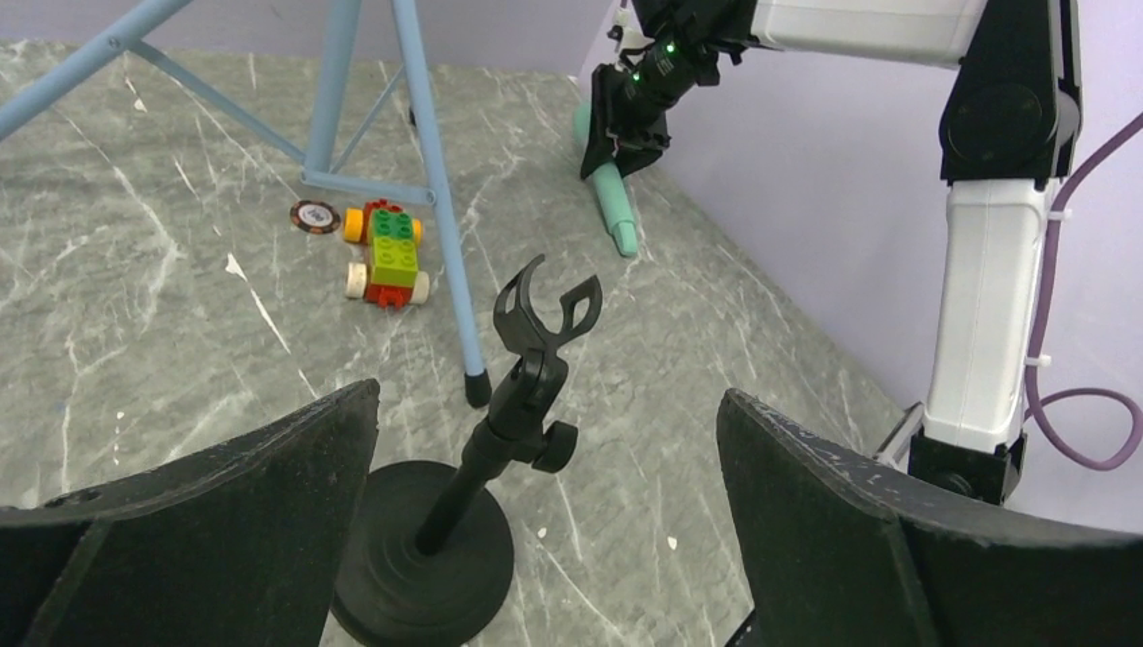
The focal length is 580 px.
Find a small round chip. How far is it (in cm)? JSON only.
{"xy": [316, 219], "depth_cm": 48.9}
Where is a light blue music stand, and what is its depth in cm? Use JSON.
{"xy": [120, 39], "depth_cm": 34.2}
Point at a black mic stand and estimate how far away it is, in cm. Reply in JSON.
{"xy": [430, 553], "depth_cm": 33.4}
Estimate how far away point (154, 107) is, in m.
0.495
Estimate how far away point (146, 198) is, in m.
0.431
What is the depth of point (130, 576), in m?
0.066
